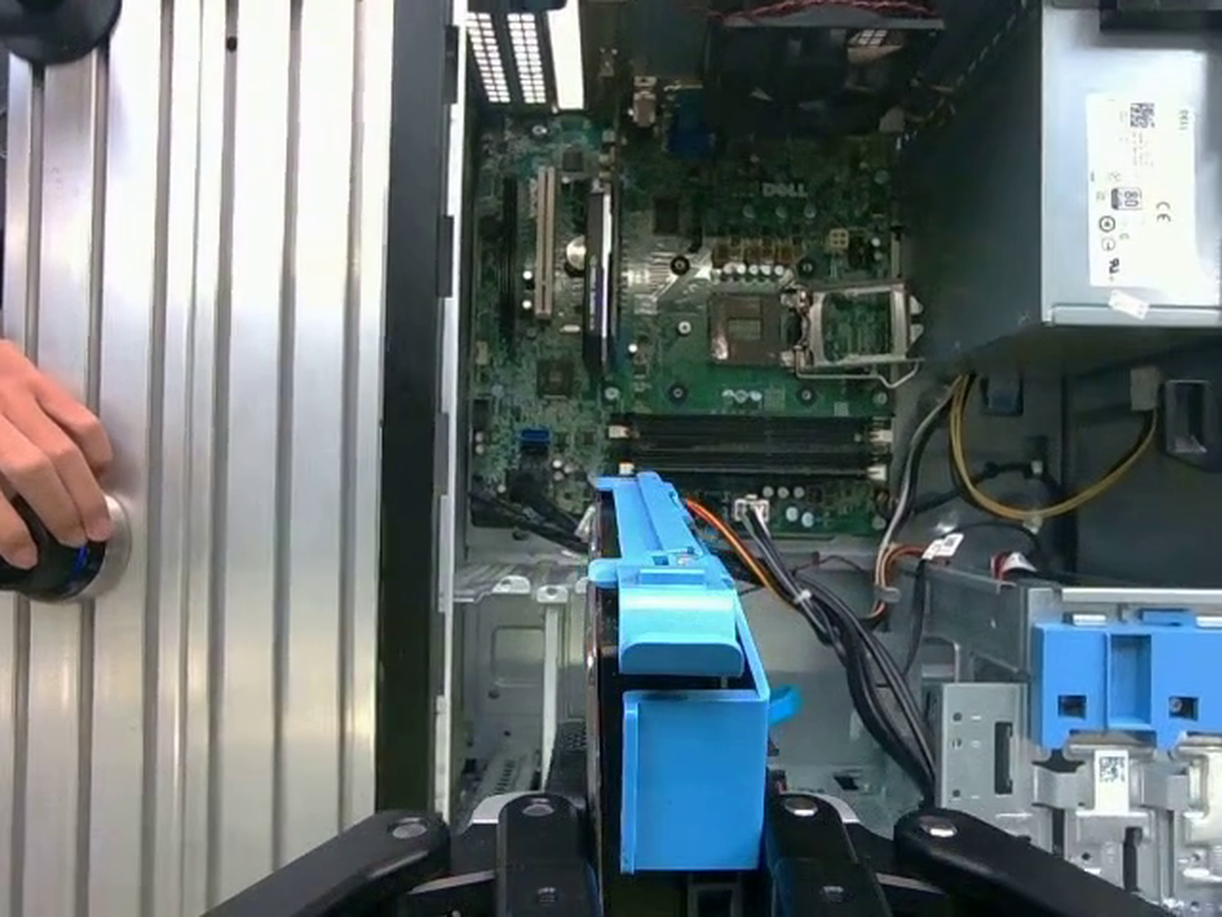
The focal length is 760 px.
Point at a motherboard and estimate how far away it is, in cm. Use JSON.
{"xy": [694, 310], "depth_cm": 44.3}
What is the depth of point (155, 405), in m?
0.462
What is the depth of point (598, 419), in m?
0.441
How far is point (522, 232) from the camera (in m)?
0.441
